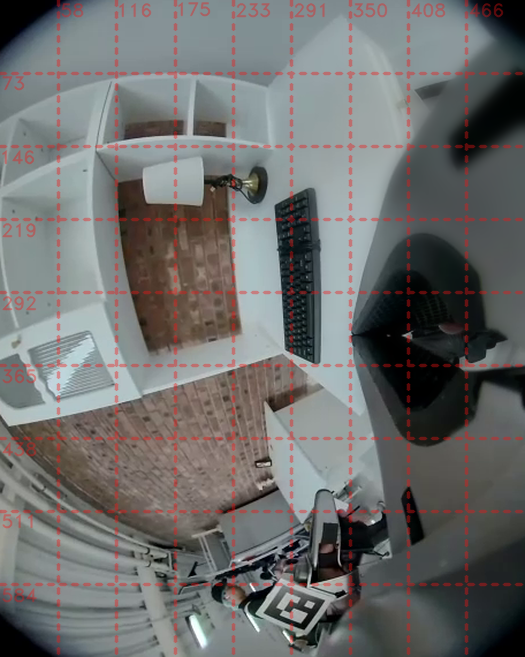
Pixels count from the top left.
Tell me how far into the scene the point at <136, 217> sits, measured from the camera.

21.1 inches, roughly.

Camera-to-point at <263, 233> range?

I'd estimate 22.9 inches.

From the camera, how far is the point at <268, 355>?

25.2 inches from the camera.

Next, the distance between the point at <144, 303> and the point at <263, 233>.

They're about 21.9 inches apart.

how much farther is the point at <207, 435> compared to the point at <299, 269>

23.6 inches more distance.

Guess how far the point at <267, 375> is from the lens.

About 41.8 inches.

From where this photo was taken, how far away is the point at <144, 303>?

Approximately 25.7 inches.

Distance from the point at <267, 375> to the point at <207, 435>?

About 22.2 inches.

